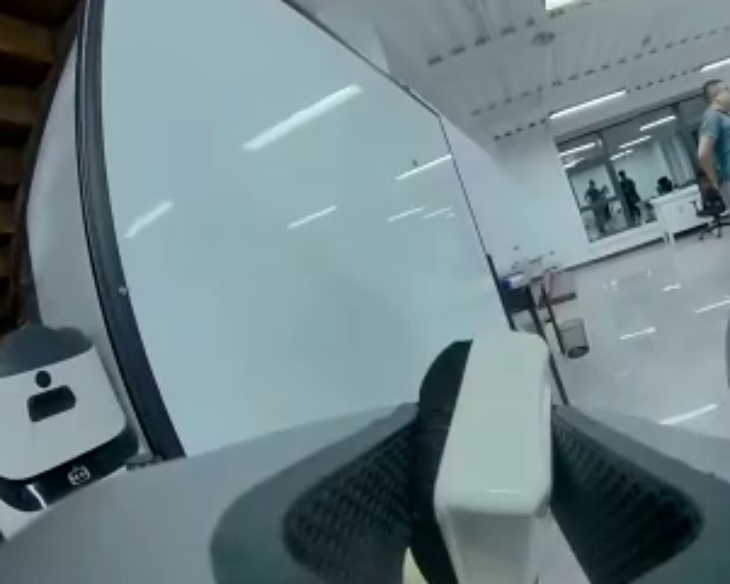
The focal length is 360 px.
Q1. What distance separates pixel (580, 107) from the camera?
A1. 11.3 feet

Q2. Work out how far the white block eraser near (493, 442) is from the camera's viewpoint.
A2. 0.3 feet

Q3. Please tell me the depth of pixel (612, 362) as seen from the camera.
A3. 7.4 feet

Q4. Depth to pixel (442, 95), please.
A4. 11.4 feet

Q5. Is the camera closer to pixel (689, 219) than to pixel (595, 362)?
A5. No

